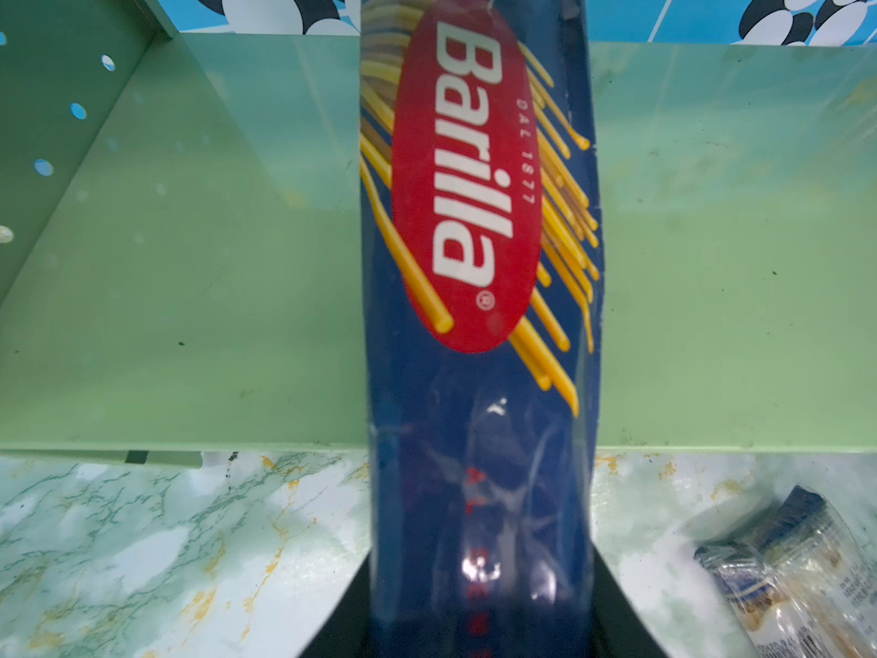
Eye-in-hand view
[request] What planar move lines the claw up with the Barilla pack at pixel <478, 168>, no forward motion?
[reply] Right by 0.0 in; up by 3.1 in
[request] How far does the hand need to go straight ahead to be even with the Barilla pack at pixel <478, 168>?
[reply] 0.7 in
